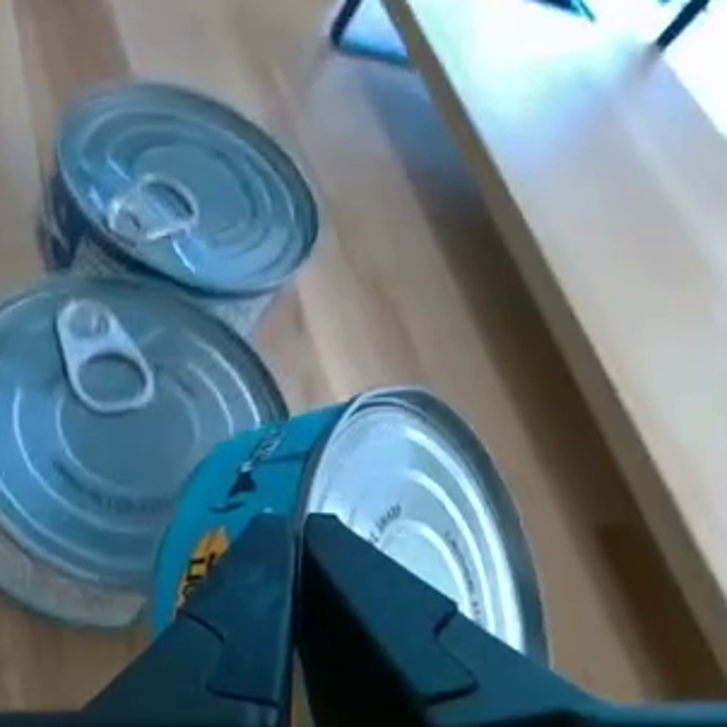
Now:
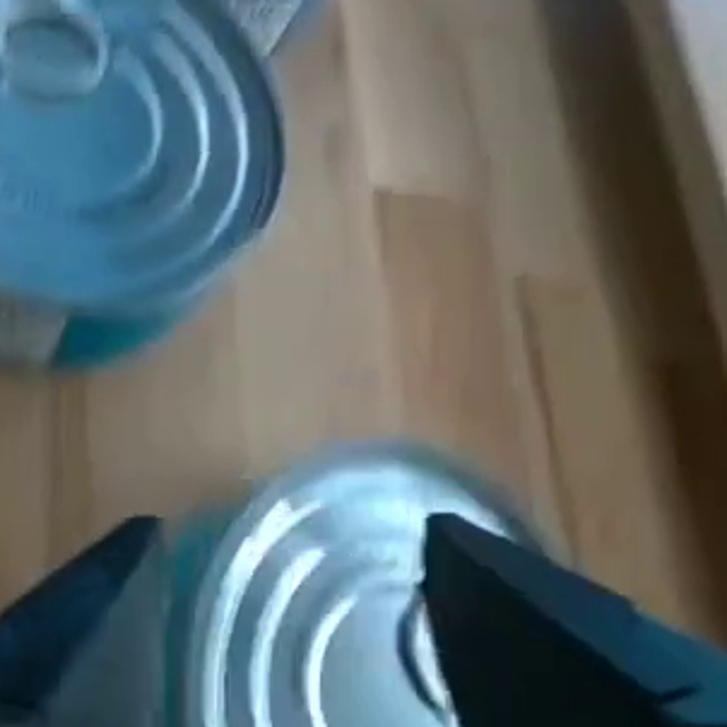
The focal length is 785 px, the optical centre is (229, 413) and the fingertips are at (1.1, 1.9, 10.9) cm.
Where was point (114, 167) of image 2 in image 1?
[172, 462]
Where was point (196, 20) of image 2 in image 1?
[208, 342]
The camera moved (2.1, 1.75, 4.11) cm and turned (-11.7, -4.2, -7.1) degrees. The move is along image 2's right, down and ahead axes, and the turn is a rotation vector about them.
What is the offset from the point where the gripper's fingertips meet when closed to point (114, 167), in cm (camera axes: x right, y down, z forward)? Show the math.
Match in image 1: (172, 462)
Lens distortion: small
Without the rotation = (172, 462) rotated by (11.7, 4.2, 7.1) degrees = (234, 297)
Parallax in y = 297 - 167 = 130 px
Pixels from centre = 297 - 413 = -116 px
Depth = (focal length * move down - pixels from centre * move ahead) / parallax = (785 * 1.75 - (-116) * 4.11) / 130 = (1373.75 - (-476.76)) / 130 = 1850.51 / 130 = 14.2 cm
Right of the camera = (x - centre x) * depth / focal length = (114 - 229) * 14.2 / 785 = -2.1 cm
Down from the camera = (y - centre y) * depth / focal length = (167 - 413) * 14.2 / 785 = -4.4 cm
Offset = (right, down, depth) - fingertips = (-2.1, -4.4, 14.2) - (1.1, 1.9, 10.9) = (-3.2, -6.3, 3.3) cm
Is that point where the fingertips would close? no
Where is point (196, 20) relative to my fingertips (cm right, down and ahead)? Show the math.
Match in image 1: (208, 342)
Lens distortion: small
Without the rotation = (208, 342) rotated by (11.7, 4.2, 7.1) degrees = (286, 177)
Parallax in y = 177 - 20 = 157 px
Pixels from centre = 177 - 413 = -236 px
Depth = (focal length * move down - pixels from centre * move ahead) / parallax = (785 * 1.75 - (-236) * 4.11) / 157 = (1373.75 - (-969.96)) / 157 = 2343.71 / 157 = 14.9 cm
Right of the camera = (x - centre x) * depth / focal length = (196 - 229) * 14.9 / 785 = -0.6 cm
Down from the camera = (y - centre y) * depth / focal length = (20 - 413) * 14.9 / 785 = -7.5 cm
Offset = (right, down, depth) - fingertips = (-0.6, -7.5, 14.9) - (1.1, 1.9, 10.9) = (-1.7, -9.4, 4.0) cm
Is that point where the fingertips would close? no
